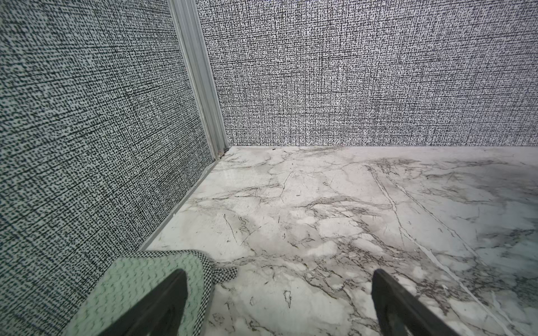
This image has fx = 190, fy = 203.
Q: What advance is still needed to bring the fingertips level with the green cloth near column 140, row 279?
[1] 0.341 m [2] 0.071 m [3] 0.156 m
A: [2] 0.071 m
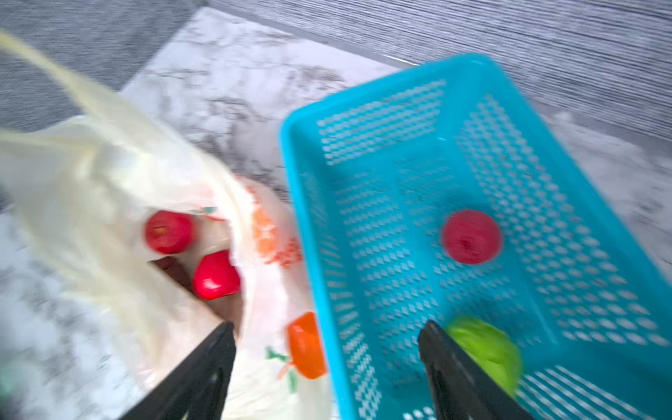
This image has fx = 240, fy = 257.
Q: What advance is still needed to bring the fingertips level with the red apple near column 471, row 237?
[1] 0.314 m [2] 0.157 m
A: [2] 0.157 m
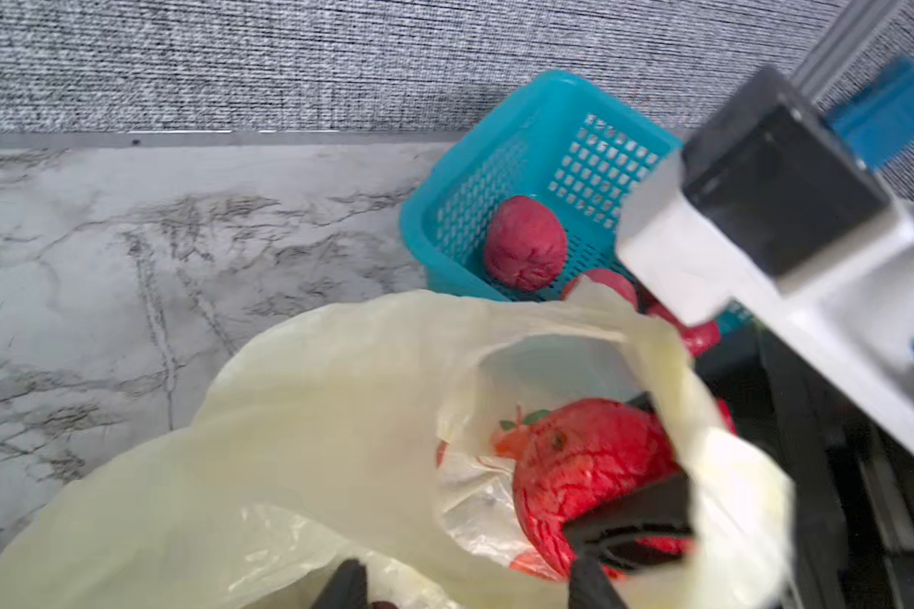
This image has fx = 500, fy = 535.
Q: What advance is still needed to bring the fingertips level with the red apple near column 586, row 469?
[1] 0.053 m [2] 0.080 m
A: [1] 0.053 m
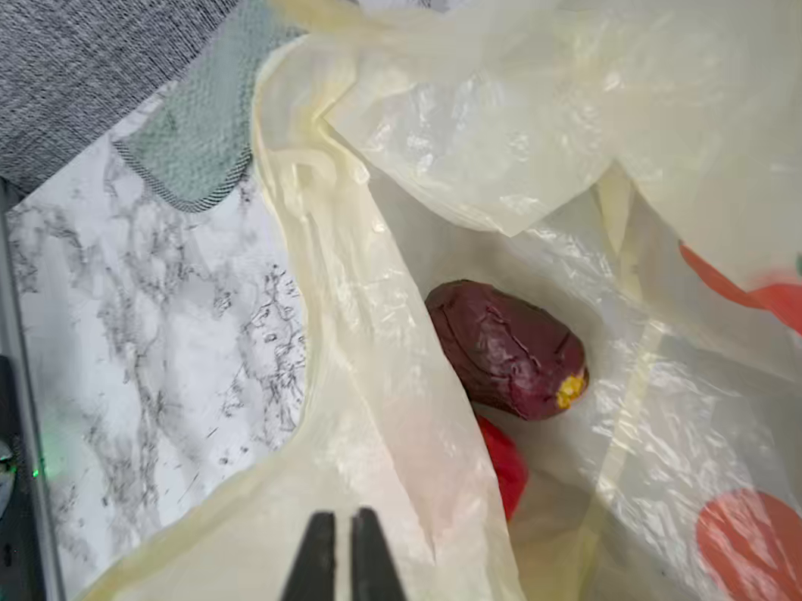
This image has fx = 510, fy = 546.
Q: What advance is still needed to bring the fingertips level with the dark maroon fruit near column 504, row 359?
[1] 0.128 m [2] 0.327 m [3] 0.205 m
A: [1] 0.128 m
